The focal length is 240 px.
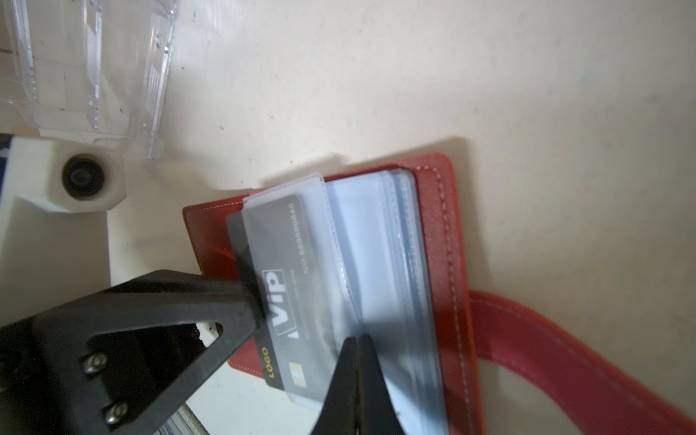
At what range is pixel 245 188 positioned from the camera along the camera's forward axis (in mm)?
118

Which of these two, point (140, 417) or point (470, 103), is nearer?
point (470, 103)

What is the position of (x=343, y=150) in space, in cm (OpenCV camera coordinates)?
(-0.3, -2.1, 8.6)

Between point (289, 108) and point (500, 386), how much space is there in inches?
4.54

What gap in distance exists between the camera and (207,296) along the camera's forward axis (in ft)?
0.374

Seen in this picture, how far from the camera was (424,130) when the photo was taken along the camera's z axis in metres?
0.072

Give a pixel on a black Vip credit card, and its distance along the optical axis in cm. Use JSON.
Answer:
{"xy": [279, 263], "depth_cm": 10.9}

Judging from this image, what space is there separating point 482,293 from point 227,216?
0.115 metres

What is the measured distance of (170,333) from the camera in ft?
0.402

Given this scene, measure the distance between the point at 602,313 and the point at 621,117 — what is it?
0.044m

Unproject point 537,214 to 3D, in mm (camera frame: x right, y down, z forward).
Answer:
(48, 0, 63)

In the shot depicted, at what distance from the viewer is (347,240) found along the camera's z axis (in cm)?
8.8

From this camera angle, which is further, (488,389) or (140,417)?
(140,417)

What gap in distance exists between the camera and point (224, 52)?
10.6cm

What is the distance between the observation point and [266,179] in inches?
4.30

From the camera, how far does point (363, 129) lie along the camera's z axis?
0.081 m

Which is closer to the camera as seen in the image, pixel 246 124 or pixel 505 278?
pixel 505 278

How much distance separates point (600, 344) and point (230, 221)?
0.141 metres
